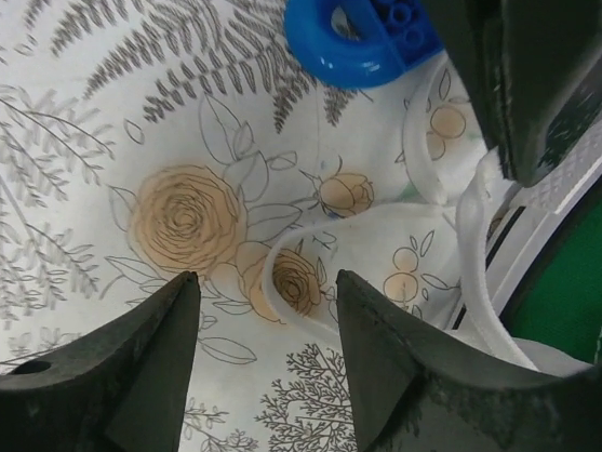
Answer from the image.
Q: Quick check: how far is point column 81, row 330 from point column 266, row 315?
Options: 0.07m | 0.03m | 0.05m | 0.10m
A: 0.07m
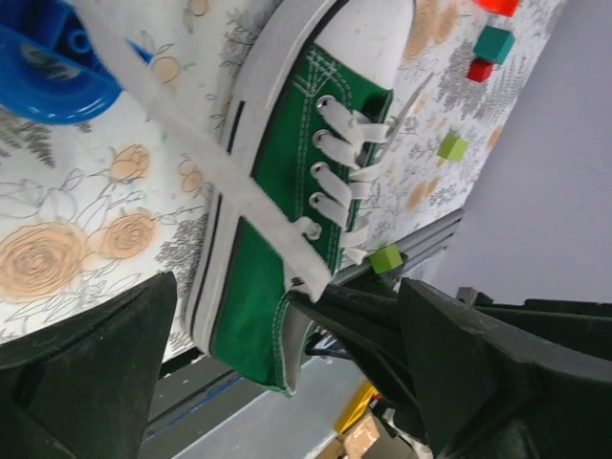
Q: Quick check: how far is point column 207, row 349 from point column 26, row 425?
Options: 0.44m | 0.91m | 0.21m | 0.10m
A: 0.21m
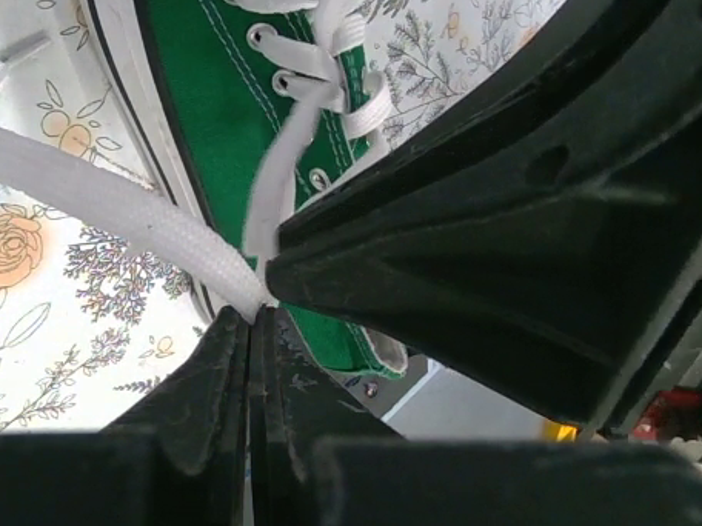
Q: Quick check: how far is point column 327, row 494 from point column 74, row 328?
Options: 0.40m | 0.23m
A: 0.23m
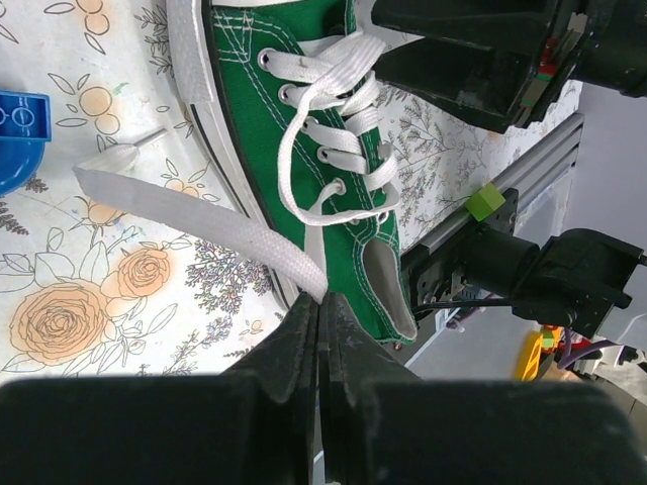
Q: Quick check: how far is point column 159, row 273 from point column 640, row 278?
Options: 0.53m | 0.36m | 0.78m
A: 0.36m
